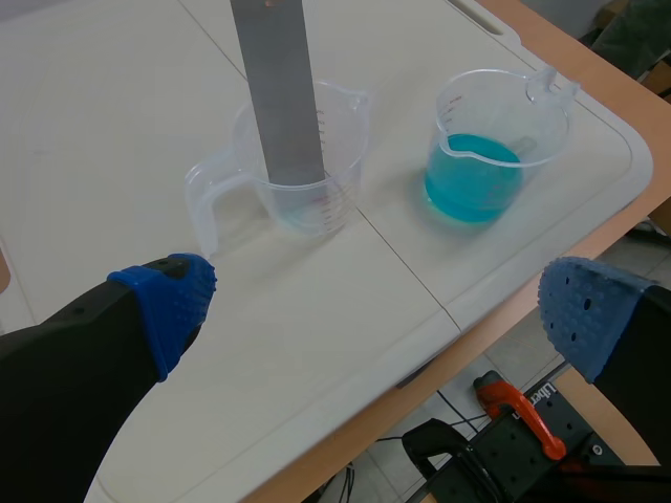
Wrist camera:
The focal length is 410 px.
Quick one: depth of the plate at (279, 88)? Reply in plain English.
The scene depth at the plate at (279, 88) is 27.9cm.
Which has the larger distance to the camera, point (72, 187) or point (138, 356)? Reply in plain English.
Of point (72, 187) and point (138, 356), the one sitting further away is point (72, 187).
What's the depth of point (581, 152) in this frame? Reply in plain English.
The image puts point (581, 152) at a depth of 37.4cm.
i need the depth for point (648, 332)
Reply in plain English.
The camera is separated from point (648, 332) by 7.7cm.
